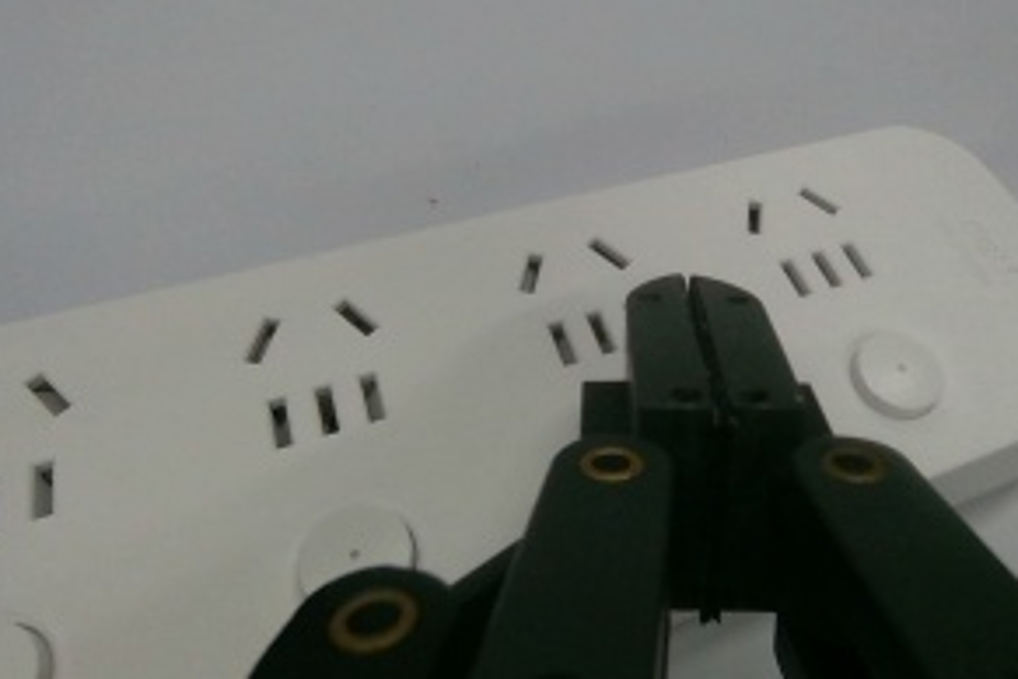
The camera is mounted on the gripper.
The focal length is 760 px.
**Question:** Would a person carrying the round button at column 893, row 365 over to the power strip have to move it toward the right or the left side of the photo?
Options: right | left
**Answer:** left

**Question:** Is the round button slimmer than 3 cm?
Options: No | Yes
**Answer:** Yes

